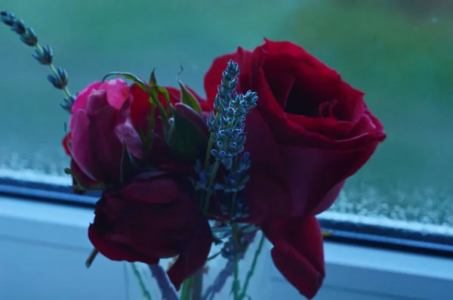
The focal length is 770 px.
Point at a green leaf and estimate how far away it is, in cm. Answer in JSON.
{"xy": [149, 91], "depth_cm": 32.6}
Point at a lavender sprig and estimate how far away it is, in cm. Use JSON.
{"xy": [227, 141], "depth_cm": 30.0}
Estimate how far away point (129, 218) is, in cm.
31.2
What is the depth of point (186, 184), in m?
0.326
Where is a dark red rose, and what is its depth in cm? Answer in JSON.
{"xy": [298, 130], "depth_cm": 30.7}
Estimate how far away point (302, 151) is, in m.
0.311
